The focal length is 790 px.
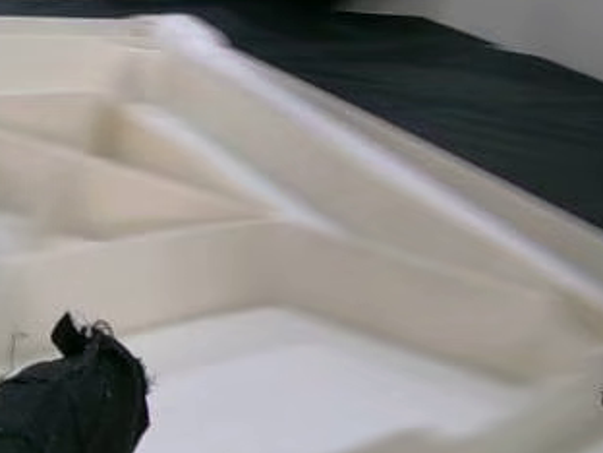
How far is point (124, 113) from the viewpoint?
0.404 meters

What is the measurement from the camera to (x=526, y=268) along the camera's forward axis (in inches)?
11.26

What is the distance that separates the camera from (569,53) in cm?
84.2

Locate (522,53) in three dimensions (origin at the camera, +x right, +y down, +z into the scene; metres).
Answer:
(0.245, -0.189, 0.879)

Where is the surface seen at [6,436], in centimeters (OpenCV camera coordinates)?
(-2.7, 1.9, 7.3)

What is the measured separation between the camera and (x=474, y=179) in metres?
0.354

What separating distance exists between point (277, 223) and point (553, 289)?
0.329 ft

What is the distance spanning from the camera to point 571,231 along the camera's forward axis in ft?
1.029

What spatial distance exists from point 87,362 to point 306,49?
68.5cm

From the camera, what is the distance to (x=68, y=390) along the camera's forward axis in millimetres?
82

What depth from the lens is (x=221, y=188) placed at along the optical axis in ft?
1.199

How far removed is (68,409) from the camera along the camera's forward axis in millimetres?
79

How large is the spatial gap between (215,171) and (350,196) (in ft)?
0.212

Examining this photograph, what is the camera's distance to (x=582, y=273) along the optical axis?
28.2 cm

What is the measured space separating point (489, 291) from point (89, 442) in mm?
206

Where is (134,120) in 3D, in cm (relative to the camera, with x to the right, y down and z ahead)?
(-8.2, -5.1, 40.2)
